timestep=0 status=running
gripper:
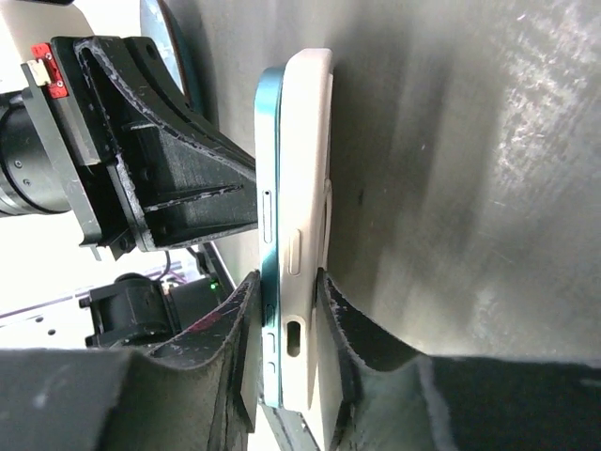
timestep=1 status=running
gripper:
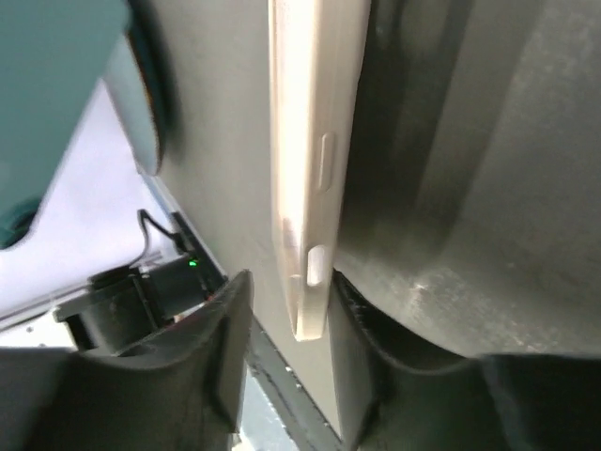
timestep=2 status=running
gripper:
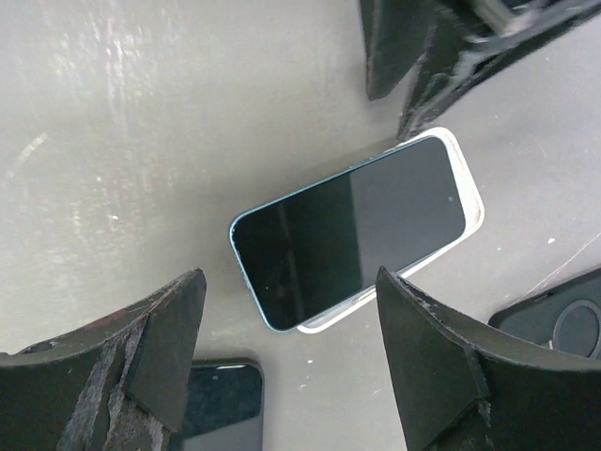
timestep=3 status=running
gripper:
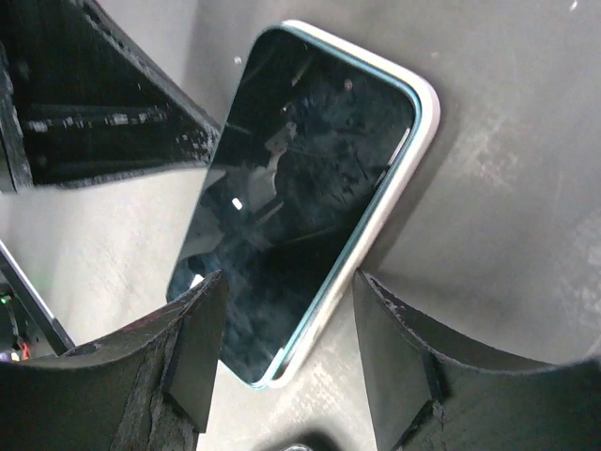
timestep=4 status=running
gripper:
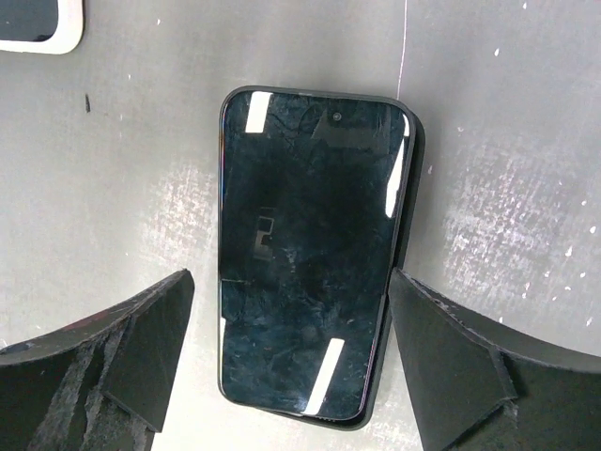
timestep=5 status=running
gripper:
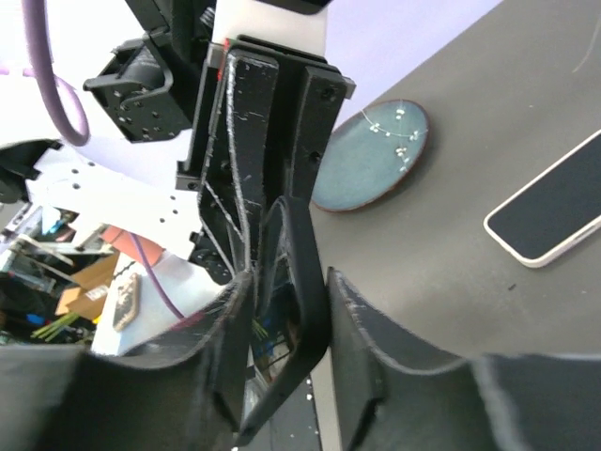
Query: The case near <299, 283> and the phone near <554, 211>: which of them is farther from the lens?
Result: phone
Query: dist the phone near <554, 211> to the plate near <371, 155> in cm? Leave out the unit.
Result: 27.9
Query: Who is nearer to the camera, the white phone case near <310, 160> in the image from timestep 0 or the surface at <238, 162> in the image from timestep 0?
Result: white phone case near <310, 160> in the image from timestep 0
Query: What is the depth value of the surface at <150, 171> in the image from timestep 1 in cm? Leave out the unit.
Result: 40.0
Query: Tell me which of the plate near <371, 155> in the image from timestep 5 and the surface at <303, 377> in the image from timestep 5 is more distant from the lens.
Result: plate near <371, 155> in the image from timestep 5
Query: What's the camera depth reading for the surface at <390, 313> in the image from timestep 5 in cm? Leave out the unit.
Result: 40.8
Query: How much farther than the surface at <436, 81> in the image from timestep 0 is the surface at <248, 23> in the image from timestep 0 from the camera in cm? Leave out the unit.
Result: 11.1
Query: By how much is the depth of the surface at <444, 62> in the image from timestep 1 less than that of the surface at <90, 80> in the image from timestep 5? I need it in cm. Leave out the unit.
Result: 18.4
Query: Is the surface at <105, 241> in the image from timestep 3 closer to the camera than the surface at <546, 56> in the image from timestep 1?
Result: no
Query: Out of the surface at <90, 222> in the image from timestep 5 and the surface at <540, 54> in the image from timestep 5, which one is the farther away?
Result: surface at <90, 222> in the image from timestep 5
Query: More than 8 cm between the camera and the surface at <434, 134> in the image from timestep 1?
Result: yes
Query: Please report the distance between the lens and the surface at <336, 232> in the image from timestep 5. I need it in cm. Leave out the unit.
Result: 53.7
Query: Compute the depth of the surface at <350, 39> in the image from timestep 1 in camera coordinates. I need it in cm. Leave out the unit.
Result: 8.7
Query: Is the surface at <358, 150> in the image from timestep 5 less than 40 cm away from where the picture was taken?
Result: no
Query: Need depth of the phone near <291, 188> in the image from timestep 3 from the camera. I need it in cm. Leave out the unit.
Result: 14.1
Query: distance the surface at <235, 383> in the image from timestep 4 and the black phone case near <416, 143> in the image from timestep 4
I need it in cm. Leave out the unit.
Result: 14.0
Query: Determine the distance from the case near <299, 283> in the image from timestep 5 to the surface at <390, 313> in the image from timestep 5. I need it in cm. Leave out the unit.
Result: 29.7
